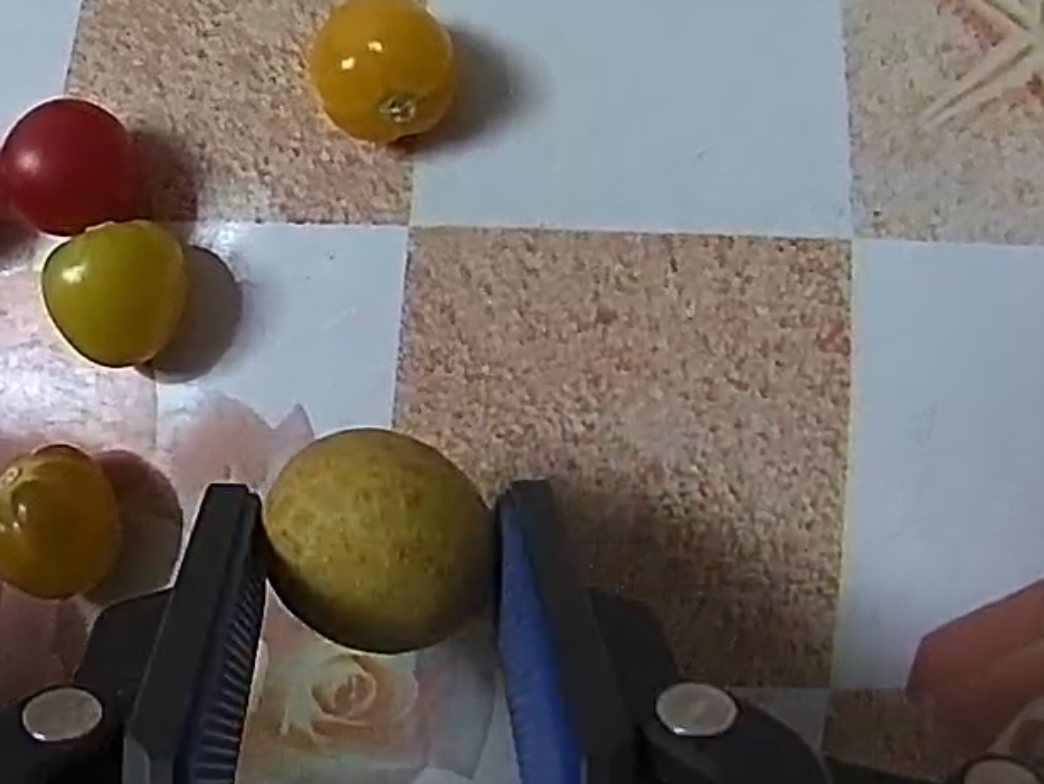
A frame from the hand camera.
To correct an aim that landed on the tan longan when the yellow tomato at (48, 519) was the target, which way in the image should it move, left or right?
Left
To carry the yellow tomato at (48, 519) over to the tan longan, should the arm head toward the left side of the frame?
No
